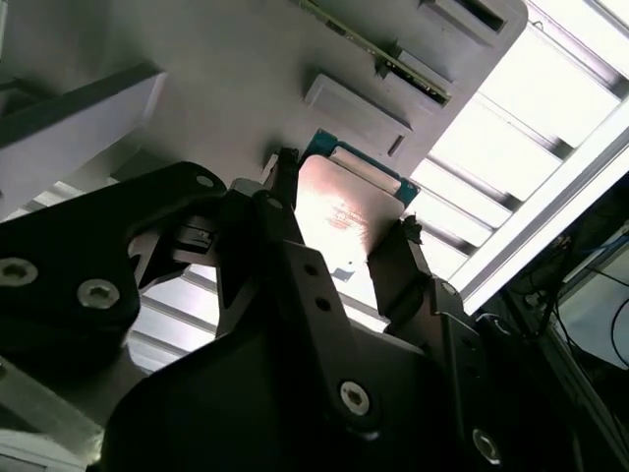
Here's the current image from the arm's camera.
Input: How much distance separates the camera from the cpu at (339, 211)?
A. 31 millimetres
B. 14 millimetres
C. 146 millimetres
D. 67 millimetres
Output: C
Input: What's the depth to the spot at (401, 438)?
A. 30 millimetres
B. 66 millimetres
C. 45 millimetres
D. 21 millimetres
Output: B
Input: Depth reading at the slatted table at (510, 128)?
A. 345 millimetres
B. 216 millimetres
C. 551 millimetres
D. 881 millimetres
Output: B
